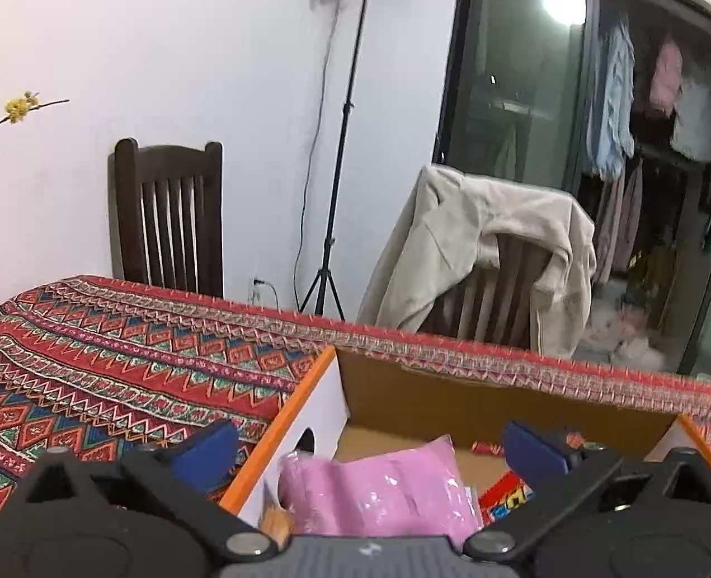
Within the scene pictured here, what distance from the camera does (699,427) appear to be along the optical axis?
37.7 centimetres

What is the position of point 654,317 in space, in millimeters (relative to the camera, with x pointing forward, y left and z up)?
(3119, -2729, -213)

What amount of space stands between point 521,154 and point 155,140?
160.7cm

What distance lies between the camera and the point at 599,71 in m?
1.992

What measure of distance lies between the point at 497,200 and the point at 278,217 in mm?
810

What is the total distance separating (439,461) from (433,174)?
92.0 centimetres

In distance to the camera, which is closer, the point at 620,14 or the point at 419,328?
the point at 419,328

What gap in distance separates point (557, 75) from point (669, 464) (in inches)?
81.78

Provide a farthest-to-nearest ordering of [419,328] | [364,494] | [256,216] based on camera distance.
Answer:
[256,216] > [419,328] > [364,494]

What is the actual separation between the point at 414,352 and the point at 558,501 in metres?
0.432

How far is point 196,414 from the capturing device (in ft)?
1.071

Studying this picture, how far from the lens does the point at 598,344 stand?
8.419ft

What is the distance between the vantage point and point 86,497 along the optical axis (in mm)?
62

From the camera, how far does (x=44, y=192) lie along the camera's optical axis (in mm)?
500

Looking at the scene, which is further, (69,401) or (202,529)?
(69,401)

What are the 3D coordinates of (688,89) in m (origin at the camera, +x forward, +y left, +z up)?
(1.914, -2.218, 1.420)

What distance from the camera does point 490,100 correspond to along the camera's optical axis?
1.722 meters

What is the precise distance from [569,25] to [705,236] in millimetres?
2283

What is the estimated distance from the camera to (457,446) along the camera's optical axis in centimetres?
33.2

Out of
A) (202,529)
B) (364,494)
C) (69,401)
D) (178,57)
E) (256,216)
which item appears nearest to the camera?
(202,529)

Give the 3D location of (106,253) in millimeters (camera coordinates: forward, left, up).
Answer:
(682, 466, 74)

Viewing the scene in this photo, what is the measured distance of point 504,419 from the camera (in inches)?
12.51

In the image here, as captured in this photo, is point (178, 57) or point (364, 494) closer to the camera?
point (364, 494)
